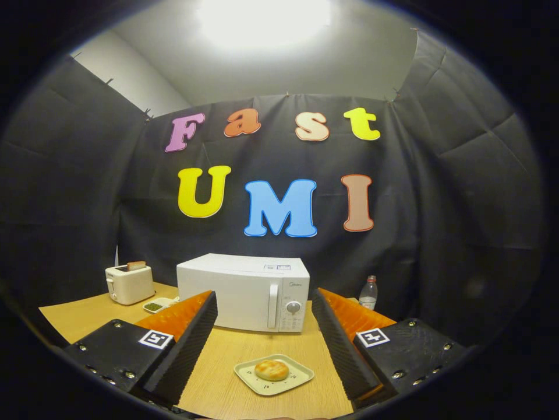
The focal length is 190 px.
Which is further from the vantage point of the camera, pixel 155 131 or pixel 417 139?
pixel 155 131

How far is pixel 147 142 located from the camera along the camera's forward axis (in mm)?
1035

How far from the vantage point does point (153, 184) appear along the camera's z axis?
0.969 metres

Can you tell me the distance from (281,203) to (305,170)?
0.222m

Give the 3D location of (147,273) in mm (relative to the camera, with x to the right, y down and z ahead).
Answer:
(-575, 316, 642)

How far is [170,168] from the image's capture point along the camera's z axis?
983 mm

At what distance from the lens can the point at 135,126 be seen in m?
0.977

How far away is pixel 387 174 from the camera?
839 millimetres

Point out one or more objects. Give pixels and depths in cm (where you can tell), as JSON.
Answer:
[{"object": "wooden table", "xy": [80, 318]}, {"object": "white microwave", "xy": [244, 292], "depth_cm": 49.1}, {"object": "small pale tray", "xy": [296, 381]}, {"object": "white toaster", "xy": [129, 283], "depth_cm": 52.3}, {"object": "clear plastic bottle", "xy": [367, 293]}, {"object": "vertical handle", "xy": [273, 307], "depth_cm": 47.2}]

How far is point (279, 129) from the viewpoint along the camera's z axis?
3.148 ft

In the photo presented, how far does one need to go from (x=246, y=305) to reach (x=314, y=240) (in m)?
0.466

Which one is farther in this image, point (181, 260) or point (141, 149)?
point (141, 149)

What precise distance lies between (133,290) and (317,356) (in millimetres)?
725

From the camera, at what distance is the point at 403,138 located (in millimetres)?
831

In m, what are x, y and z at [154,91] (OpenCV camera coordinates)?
(-1.355, -1.564, 1.363)

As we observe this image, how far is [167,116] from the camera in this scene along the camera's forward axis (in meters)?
1.073

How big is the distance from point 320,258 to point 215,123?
1.054 metres

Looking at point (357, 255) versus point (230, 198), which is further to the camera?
point (230, 198)
